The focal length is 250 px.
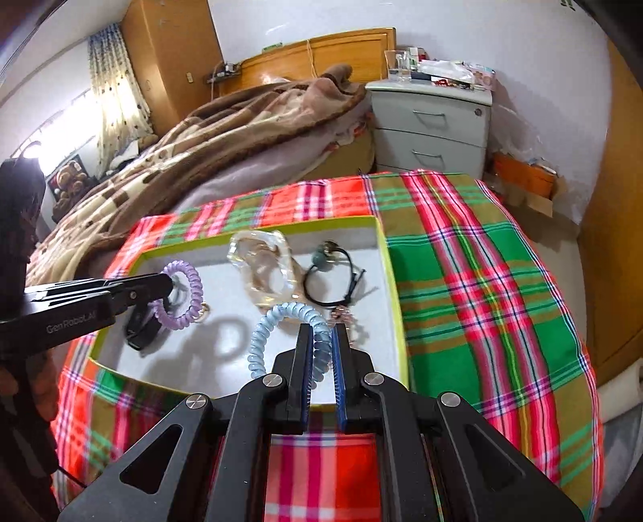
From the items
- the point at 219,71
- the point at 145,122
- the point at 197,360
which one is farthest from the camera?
the point at 145,122

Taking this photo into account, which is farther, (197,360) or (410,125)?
(410,125)

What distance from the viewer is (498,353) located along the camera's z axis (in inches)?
5.35

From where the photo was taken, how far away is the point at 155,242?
0.992ft

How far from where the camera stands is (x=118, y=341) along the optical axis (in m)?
0.195

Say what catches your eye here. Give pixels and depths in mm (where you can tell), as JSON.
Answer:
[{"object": "blue coil hair tie", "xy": [275, 318]}, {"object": "plaid cloth", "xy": [462, 281], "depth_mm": 184}]

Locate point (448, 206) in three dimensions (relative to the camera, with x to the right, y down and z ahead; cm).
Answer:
(14.7, -7.2, 25.0)

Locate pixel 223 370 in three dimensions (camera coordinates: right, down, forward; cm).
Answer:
(-7.4, 7.7, 16.7)

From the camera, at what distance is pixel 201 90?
1.402m

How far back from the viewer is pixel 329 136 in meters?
0.650

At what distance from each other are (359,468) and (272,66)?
5.827 ft

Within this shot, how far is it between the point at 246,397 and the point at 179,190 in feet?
1.768

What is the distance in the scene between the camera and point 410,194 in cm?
27.4

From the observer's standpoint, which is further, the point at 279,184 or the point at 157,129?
the point at 157,129

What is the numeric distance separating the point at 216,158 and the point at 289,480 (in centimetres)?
61.1

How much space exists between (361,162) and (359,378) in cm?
84.9

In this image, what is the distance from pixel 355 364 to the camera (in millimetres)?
87

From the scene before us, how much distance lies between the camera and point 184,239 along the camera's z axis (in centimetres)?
29.8
